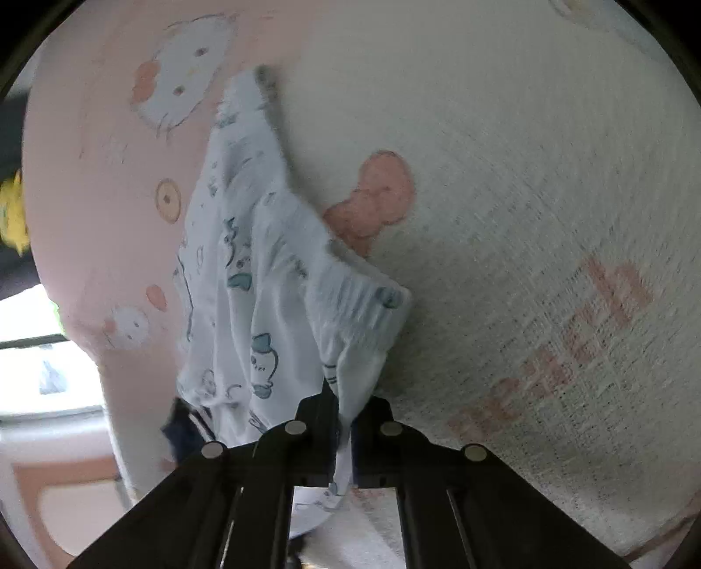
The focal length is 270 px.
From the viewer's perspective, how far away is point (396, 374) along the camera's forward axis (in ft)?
0.367

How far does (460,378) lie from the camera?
0.300 ft

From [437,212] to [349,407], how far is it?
0.250 ft

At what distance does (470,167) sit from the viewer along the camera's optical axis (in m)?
0.078

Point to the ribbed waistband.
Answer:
(351,298)

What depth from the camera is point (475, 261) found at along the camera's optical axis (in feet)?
0.272

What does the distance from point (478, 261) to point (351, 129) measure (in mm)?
84

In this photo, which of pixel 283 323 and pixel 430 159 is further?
pixel 283 323

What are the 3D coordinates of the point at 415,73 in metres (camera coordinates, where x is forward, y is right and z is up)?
(0.081, 0.028, 0.095)

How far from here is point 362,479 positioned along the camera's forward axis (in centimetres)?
6.5

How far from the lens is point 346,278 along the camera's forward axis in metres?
0.100

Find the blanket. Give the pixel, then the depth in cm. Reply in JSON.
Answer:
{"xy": [504, 175], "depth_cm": 7.0}

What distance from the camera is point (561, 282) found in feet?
0.204

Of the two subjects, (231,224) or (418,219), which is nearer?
(418,219)

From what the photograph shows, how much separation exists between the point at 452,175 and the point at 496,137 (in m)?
0.022

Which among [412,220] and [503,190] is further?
[412,220]

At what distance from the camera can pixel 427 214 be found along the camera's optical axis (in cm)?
9.3

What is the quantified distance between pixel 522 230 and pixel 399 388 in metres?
0.080

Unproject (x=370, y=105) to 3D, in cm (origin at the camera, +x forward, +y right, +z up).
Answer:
(10.0, 1.0, 8.9)
